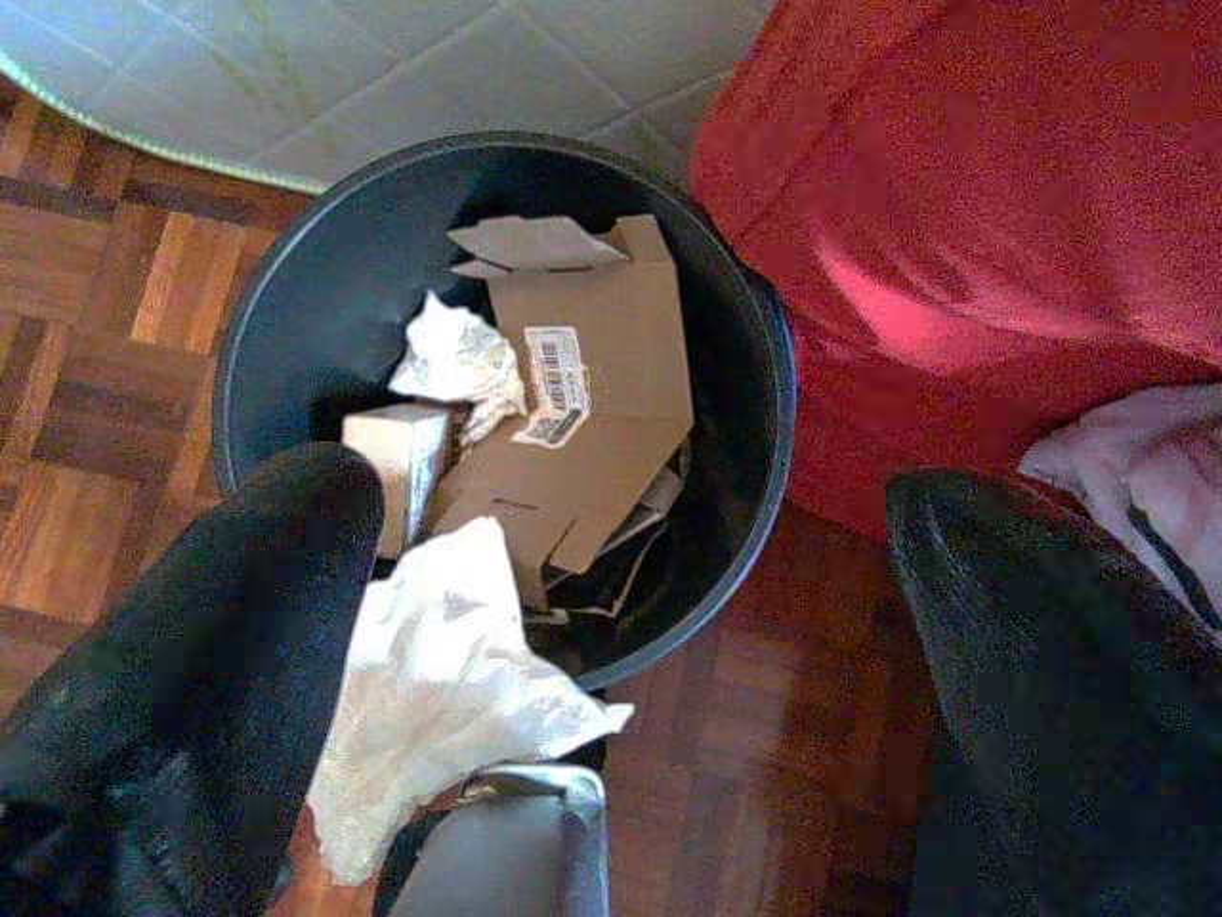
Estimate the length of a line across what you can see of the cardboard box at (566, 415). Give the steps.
Physical size ≈ 18.3 cm
Opposite edges: (557, 567), (578, 224)
Size in the image = √((578 - 557)² + (567 - 224)²) = 344 px
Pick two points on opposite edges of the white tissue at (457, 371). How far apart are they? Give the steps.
Physical size ≈ 8.9 cm
Opposite edges: (407, 331), (512, 414)
Size in the image = √((512 - 407)² + (414 - 331)²) = 134 px
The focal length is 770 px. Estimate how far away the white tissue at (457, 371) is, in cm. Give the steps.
Distance = focal length · physical size / size in the image = 770 · 8.9 / 134 = 51.1 cm
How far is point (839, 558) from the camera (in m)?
0.644
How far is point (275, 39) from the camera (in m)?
0.474
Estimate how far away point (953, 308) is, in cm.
29.4
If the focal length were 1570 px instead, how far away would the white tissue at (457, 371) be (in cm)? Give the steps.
Distance = focal length · physical size / size in the image = 1570 · 8.9 / 134 = 104.3 cm
